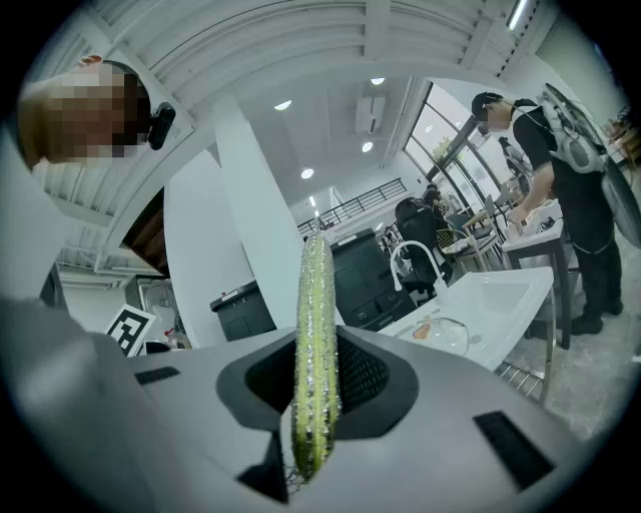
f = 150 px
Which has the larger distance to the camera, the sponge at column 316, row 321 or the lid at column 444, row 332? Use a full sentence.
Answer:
Out of the sponge at column 316, row 321 and the lid at column 444, row 332, the one further from the camera is the lid.
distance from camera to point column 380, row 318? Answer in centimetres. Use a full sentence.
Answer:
In camera coordinates, point column 380, row 318 has a depth of 87.7 centimeters.
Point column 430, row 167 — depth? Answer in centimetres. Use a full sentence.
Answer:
The depth at point column 430, row 167 is 462.0 centimeters.
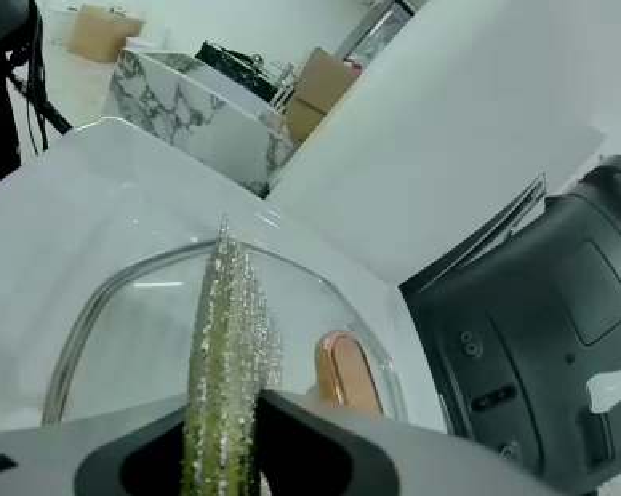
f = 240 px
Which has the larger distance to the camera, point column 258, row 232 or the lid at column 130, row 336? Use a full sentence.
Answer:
Out of point column 258, row 232 and the lid at column 130, row 336, the one further from the camera is point column 258, row 232.
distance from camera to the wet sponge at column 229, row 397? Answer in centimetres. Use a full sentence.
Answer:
In camera coordinates, the wet sponge at column 229, row 397 has a depth of 6.4 centimeters.
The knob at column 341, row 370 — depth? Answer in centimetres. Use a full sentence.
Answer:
The depth at the knob at column 341, row 370 is 12.3 centimeters.
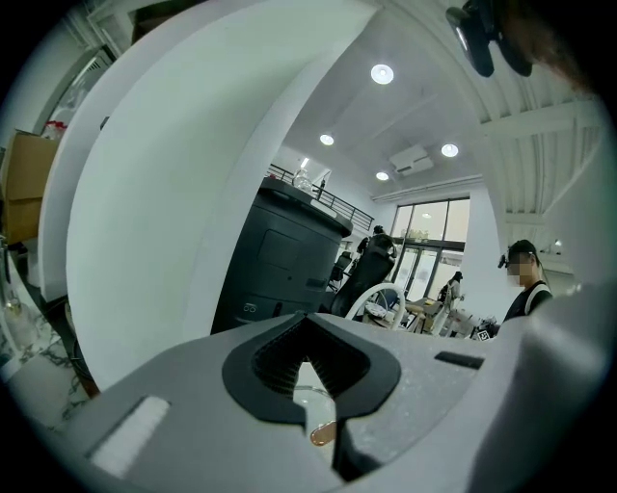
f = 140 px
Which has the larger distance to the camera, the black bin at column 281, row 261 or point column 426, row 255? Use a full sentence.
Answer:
Out of the black bin at column 281, row 261 and point column 426, row 255, the one further from the camera is point column 426, row 255.
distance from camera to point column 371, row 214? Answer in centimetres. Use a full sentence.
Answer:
In camera coordinates, point column 371, row 214 has a depth of 654.7 centimeters.
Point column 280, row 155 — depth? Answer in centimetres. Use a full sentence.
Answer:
The depth at point column 280, row 155 is 524.4 centimeters.
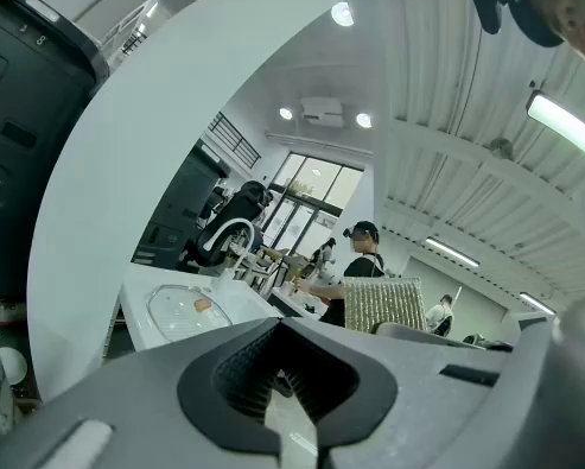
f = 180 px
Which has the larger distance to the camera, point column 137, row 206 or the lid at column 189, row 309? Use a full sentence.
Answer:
Out of point column 137, row 206 and the lid at column 189, row 309, the one further from the camera is the lid at column 189, row 309.
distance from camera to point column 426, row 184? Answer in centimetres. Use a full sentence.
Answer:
In camera coordinates, point column 426, row 184 has a depth of 232.5 centimeters.
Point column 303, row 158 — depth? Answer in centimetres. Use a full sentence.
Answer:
The depth at point column 303, row 158 is 679.2 centimeters.
